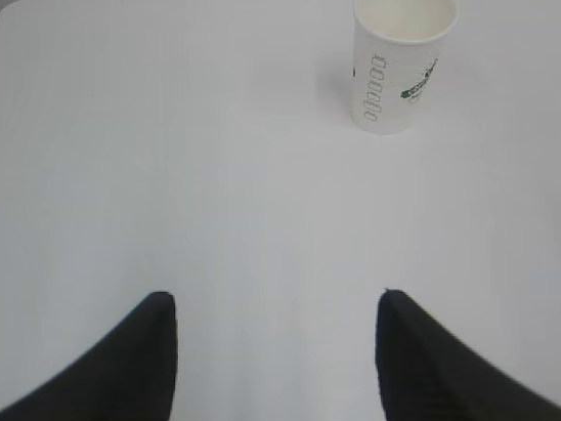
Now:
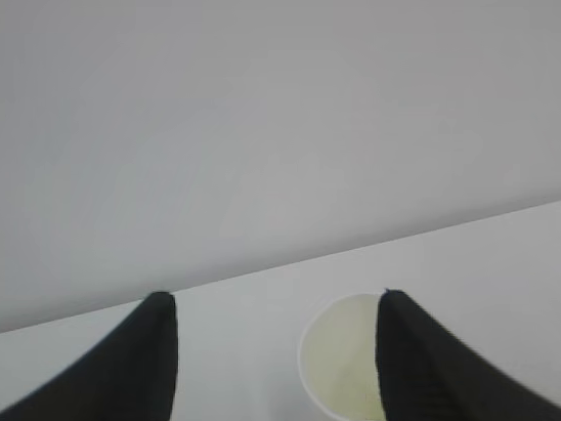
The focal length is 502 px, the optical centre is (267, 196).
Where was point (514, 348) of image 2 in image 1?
[508, 70]
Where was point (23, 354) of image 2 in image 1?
[146, 11]
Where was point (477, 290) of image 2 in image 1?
[499, 31]
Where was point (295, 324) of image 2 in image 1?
[350, 29]
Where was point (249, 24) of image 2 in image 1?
out of view
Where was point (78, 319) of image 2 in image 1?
out of view
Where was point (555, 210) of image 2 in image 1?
out of view
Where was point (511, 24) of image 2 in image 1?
out of view
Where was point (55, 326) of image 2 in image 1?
out of view
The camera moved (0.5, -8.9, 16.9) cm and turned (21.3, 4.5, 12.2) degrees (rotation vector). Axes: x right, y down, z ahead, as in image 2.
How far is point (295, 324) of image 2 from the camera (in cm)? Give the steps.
Same point in image 1: (350, 29)
Lens distortion: small
Without the rotation = (350, 29) rotated by (-21.3, -4.5, -12.2) degrees = (291, 212)
Shift in y = 212 − 324 = -112 px
Pixels from centre = 212 − 196 = 16 px
Depth = (focal length × move down − pixels from centre × move ahead) ÷ shift = (502 × (-8.9) − 16 × 16.9) ÷ (-112) = (-4467.8 − 270.4) ÷ (-112) = -4738.2 ÷ (-112) = 42.3 cm
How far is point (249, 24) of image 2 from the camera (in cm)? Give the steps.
Same point in image 1: out of view, so can't triangulate
Estimated depth ≈ 37.9 cm
